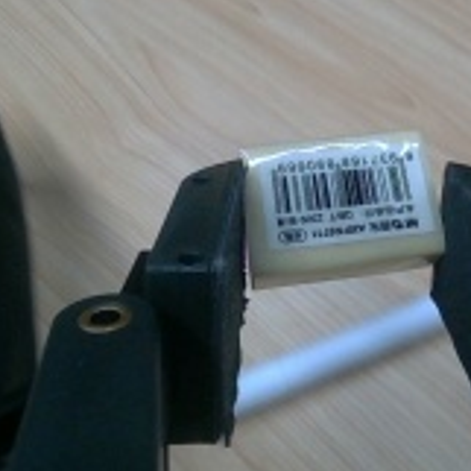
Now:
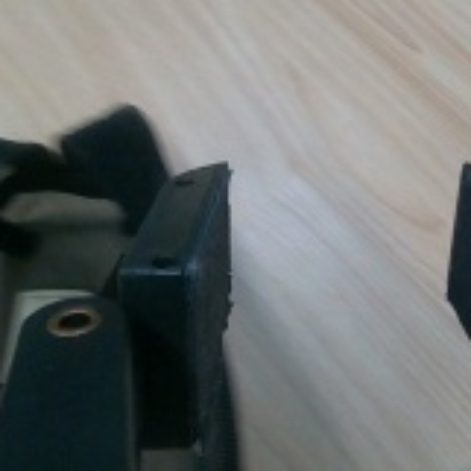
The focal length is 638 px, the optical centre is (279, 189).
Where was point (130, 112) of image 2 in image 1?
out of view
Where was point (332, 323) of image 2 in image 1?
hidden
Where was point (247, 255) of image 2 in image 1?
[101, 199]
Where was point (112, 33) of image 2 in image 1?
out of view
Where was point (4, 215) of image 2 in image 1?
out of view
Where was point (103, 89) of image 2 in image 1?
out of view
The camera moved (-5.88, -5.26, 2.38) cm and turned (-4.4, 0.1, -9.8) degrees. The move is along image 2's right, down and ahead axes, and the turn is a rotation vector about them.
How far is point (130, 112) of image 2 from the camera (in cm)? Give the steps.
Same point in image 1: out of view, so can't triangulate
Depth by eye ≈ 18.8 cm
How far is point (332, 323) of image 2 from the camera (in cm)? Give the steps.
Same point in image 1: hidden, so can't triangulate
Depth by eye ≈ 22.3 cm
